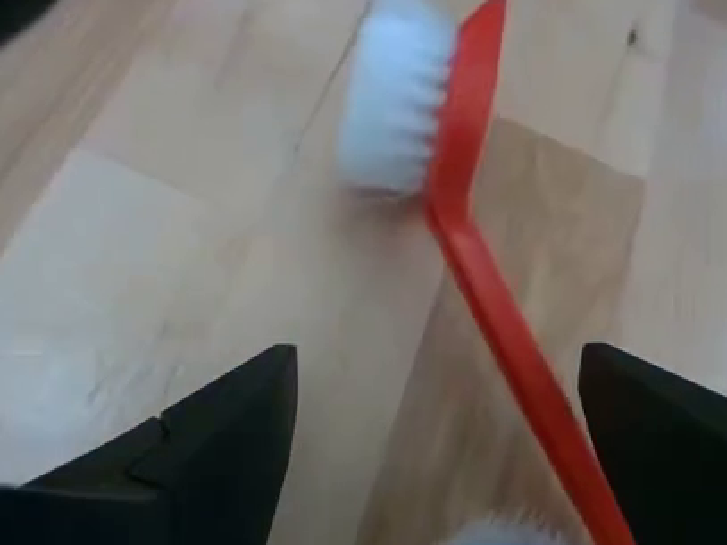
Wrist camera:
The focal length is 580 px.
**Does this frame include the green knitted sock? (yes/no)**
no

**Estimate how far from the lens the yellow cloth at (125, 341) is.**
not found

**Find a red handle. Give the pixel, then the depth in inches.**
(502, 333), 4.4 inches

